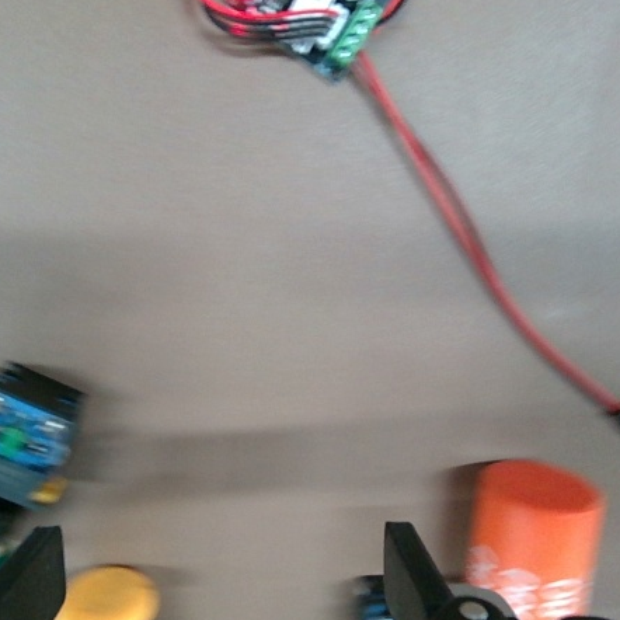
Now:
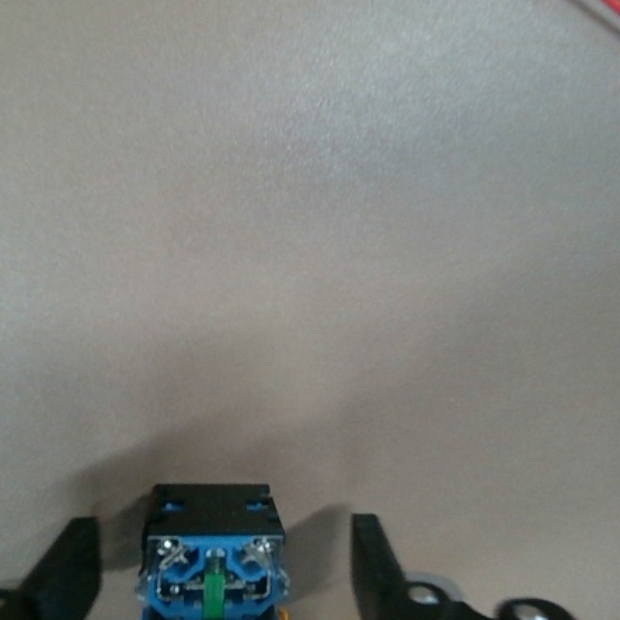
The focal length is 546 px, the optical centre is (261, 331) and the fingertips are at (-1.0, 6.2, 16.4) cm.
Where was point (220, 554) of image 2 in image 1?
[28, 418]
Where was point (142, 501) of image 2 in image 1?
out of view
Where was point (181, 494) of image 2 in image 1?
[20, 372]
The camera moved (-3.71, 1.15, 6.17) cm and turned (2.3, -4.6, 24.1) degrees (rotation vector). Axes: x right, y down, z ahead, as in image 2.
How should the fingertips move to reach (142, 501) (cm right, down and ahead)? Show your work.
In image 1: out of view, so can't triangulate
Depth by eye ≈ 15.4 cm
Right of the camera = (x - centre x) × depth / focal length = (142 - 261) × 15.4 / 546 = -3.4 cm
Down from the camera = (y - centre y) × depth / focal length = (501 - 331) × 15.4 / 546 = 4.8 cm
From the fingertips = (right, down, depth) - fingertips = (-3.4, 4.8, 15.4) - (-1.0, 6.2, 16.4) = (-2.4, -1.4, -1.0) cm
Between the fingers? maybe
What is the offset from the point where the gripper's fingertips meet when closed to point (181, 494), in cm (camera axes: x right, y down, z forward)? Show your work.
In image 1: (20, 372)
Lens distortion: small
Without the rotation = (20, 372) rotated by (-2.3, 4.6, -24.1) degrees = (109, 476)
Parallax in x = 109 - 181 = -72 px
Pixels from centre = 109 - 261 = -152 px
Depth = (focal length × move right - pixels from centre × move ahead) / parallax = (546 × (-3.71) - (-152) × 6.17) / (-72) = (-2025.66 - (-937.84)) / (-72) = -1087.82 / (-72) = 15.1 cm
Right of the camera = (x - centre x) × depth / focal length = (181 - 261) × 15.1 / 546 = -2.2 cm
Down from the camera = (y - centre y) × depth / focal length = (494 - 331) × 15.1 / 546 = 4.5 cm
From the fingertips = (right, down, depth) - fingertips = (-2.2, 4.5, 15.1) - (-1.0, 6.2, 16.4) = (-1.2, -1.7, -1.3) cm
Between the fingers? no
